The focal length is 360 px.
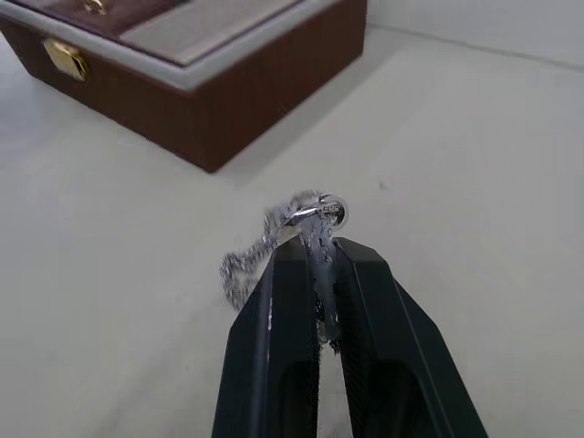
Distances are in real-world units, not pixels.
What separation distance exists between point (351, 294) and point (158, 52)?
0.183 metres

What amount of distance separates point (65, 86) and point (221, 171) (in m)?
0.158

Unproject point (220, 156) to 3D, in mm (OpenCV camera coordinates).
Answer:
(-42, -36, 214)

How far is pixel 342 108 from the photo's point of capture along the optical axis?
0.254m

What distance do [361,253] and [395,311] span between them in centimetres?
1.9

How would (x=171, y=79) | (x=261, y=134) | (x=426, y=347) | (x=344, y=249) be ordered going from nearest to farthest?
(x=426, y=347) < (x=344, y=249) < (x=171, y=79) < (x=261, y=134)

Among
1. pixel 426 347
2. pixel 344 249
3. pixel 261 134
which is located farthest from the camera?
pixel 261 134

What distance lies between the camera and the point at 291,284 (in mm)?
71

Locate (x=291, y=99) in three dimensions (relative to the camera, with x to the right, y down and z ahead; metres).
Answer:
(0.001, -0.079, 0.243)

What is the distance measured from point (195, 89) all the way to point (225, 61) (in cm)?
2.4

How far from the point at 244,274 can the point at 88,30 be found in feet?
0.588

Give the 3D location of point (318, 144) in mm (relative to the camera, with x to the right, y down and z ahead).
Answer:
(18, -46, 230)

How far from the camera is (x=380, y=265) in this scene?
0.076 m

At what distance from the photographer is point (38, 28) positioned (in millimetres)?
238

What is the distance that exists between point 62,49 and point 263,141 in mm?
140

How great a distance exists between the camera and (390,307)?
0.067 m

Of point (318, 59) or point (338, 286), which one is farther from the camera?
point (318, 59)

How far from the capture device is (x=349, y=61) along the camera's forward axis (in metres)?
0.285

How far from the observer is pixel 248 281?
16.3 centimetres

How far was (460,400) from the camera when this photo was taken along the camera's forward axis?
5.6 cm

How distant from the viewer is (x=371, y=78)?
0.277 metres

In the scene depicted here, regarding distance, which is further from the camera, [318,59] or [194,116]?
[318,59]

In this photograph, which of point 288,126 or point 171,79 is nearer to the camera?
point 171,79
